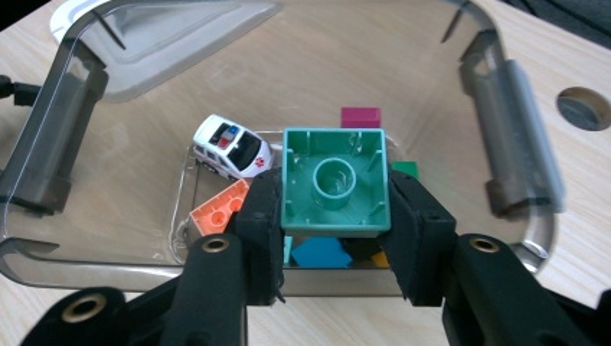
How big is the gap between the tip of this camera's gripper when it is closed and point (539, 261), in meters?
0.08

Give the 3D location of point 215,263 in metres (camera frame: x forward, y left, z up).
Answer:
(0.066, 0.019, -0.019)

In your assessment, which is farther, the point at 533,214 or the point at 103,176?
the point at 103,176

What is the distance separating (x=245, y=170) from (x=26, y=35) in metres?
0.33

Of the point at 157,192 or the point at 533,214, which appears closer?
the point at 533,214

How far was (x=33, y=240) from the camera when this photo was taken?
139 millimetres

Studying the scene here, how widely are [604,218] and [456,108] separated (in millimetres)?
178

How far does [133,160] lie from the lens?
287 mm

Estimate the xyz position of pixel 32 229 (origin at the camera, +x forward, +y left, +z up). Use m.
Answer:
(0.141, 0.124, -0.026)

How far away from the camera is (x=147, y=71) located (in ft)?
1.04

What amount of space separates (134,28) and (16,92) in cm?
17.8

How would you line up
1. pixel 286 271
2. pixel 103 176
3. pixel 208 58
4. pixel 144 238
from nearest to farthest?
1. pixel 286 271
2. pixel 144 238
3. pixel 103 176
4. pixel 208 58

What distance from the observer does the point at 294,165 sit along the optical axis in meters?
0.11

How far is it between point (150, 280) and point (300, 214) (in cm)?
6.7

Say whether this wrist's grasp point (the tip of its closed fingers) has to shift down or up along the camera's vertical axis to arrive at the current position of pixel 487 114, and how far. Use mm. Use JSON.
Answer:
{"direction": "up", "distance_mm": 36}

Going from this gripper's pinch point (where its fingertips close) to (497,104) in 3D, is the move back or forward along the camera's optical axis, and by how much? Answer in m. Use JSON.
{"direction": "forward", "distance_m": 0.035}

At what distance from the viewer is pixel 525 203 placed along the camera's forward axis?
0.419 ft

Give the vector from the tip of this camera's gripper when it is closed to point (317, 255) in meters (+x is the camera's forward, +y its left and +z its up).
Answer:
(0.102, 0.000, -0.050)

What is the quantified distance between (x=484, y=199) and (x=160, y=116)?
284 mm

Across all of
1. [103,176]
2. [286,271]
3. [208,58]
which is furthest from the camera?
[208,58]

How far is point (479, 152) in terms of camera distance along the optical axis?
0.16m

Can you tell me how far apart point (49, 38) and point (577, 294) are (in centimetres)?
56.1

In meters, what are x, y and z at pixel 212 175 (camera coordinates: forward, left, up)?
(0.276, 0.081, -0.002)

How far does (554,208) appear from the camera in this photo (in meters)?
0.13

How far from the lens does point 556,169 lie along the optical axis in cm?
15.1

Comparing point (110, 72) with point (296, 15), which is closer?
point (110, 72)

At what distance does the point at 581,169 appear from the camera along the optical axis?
26.7 centimetres
